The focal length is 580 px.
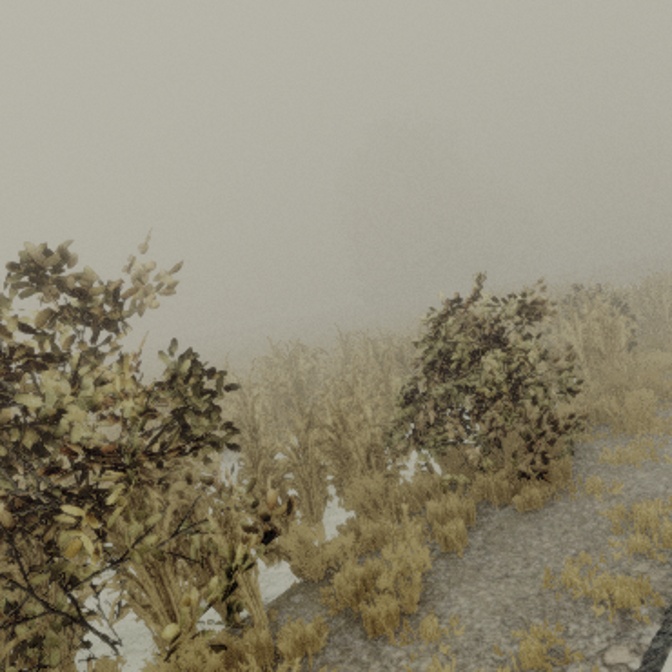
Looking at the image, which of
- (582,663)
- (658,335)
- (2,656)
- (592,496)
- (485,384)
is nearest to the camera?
(582,663)

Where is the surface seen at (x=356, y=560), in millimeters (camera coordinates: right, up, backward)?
(235, -2279, -5842)

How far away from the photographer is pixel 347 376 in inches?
463

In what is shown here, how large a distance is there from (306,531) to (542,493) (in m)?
2.67

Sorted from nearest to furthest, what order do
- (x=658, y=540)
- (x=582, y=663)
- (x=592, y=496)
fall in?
(x=582, y=663) < (x=658, y=540) < (x=592, y=496)

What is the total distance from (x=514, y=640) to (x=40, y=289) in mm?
4482

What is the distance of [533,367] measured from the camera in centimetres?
733

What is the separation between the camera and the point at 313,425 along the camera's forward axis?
8611mm

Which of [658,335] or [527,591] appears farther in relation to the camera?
[658,335]

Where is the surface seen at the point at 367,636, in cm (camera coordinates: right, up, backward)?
(27, -242, -462)

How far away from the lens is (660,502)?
5566 millimetres

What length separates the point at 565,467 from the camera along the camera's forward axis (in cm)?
681

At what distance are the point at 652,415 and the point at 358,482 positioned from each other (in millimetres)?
4885

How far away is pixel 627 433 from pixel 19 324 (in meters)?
7.71

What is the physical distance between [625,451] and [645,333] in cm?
1037

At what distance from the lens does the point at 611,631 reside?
402 cm

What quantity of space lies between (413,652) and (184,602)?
173 cm

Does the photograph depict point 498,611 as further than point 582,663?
Yes

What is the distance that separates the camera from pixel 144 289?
5.21 metres

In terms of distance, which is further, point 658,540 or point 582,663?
point 658,540
